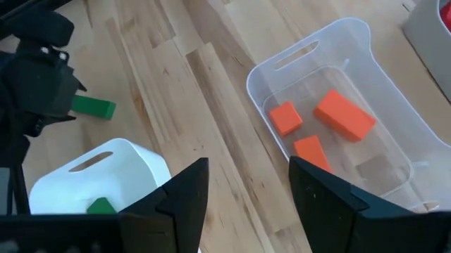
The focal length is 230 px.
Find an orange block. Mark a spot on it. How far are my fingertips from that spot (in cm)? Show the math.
Where the fingertips would meet: at (251, 166), depth ~ 10.9 cm
Orange block: at (340, 114), depth ~ 26.1 cm
Forward = object depth - fingertip depth = 26.1 - 10.9 = 15.2 cm
Right of the fingertips ~ 11.7 cm
Down from the fingertips ~ -3.3 cm
Distance = sqrt(forward**2 + right**2 + down**2) = sqrt(15.2**2 + 11.7**2 + (-3.3)**2) = 19.5 cm
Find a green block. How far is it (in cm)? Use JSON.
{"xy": [88, 105], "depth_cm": 35.4}
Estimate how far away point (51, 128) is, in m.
0.37
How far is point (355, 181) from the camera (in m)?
0.28
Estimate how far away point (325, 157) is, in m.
0.29
